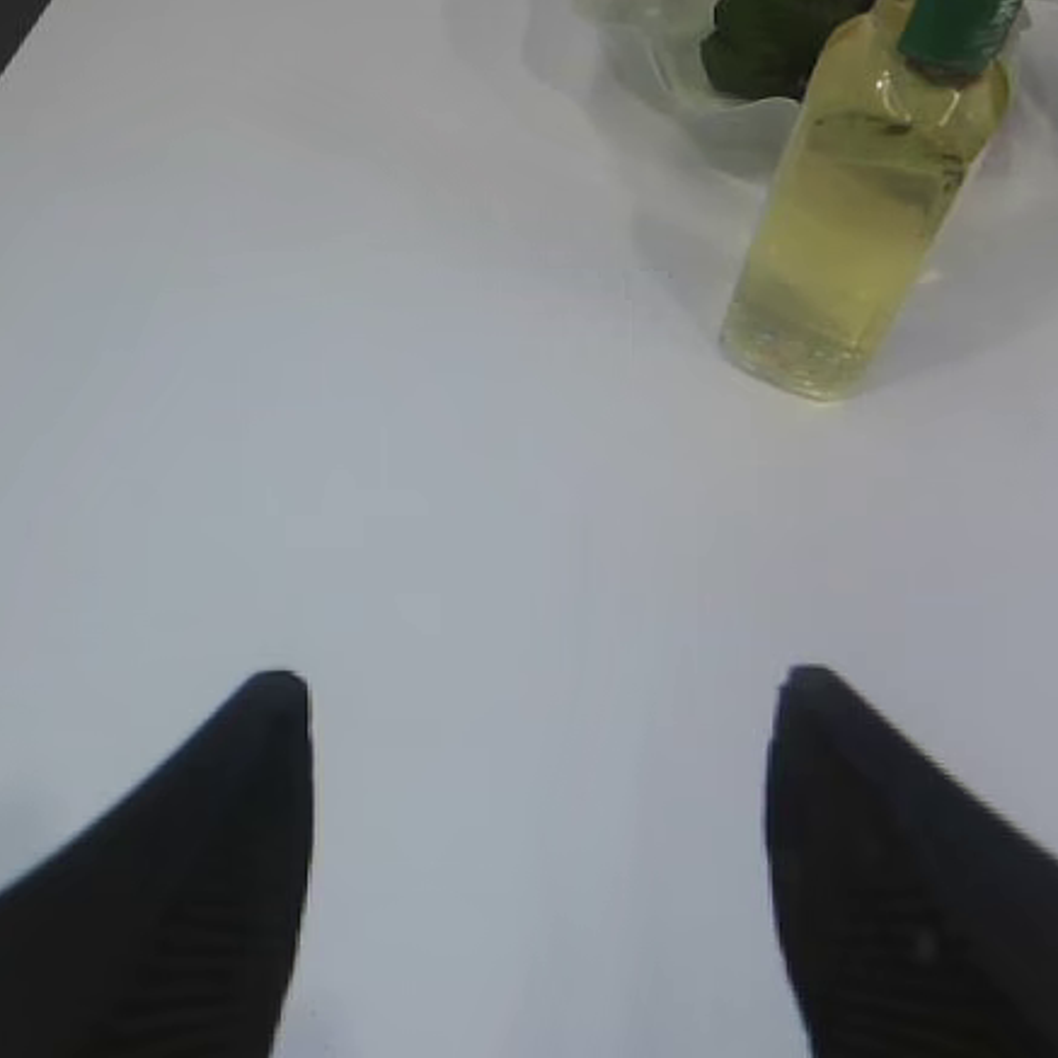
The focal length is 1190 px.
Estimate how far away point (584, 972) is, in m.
0.333
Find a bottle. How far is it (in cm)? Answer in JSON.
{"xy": [909, 100], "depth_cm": 37.2}
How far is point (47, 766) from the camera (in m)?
0.356
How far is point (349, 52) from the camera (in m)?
0.581
